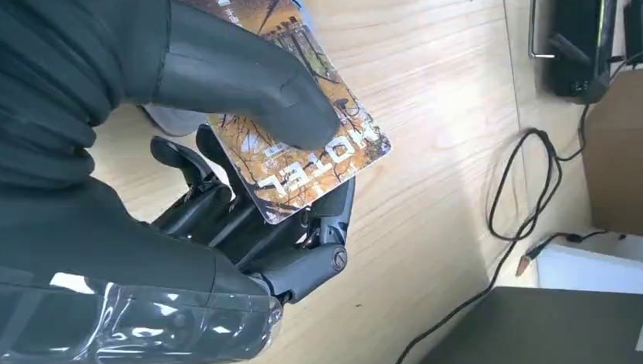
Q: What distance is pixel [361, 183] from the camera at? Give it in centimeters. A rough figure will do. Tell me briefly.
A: The depth of pixel [361, 183] is 30 cm.
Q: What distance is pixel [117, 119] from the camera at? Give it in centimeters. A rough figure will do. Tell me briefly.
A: The depth of pixel [117, 119] is 19 cm.
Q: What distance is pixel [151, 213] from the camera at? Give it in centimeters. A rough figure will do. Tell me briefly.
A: The depth of pixel [151, 213] is 20 cm.
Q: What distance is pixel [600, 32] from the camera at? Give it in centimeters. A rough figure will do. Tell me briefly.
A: The depth of pixel [600, 32] is 39 cm.
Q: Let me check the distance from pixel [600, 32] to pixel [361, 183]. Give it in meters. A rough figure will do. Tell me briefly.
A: The Euclidean distance from pixel [600, 32] to pixel [361, 183] measures 0.36 m.
